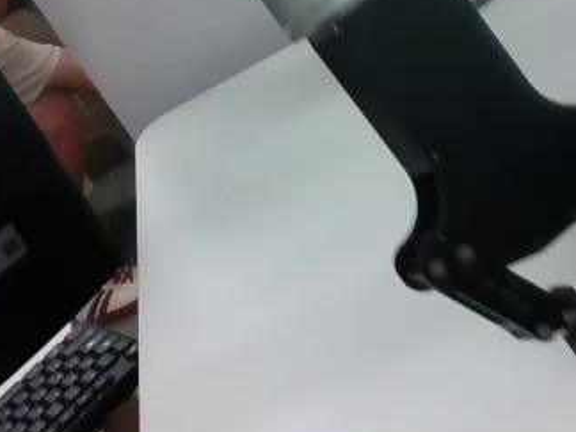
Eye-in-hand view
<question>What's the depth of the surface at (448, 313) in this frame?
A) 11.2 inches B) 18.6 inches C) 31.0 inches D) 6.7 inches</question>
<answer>B)</answer>
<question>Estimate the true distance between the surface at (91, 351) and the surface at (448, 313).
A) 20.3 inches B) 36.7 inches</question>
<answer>A)</answer>
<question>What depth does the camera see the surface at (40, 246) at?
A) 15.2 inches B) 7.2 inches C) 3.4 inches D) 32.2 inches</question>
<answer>D)</answer>
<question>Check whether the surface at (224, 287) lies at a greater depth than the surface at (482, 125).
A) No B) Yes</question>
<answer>B)</answer>
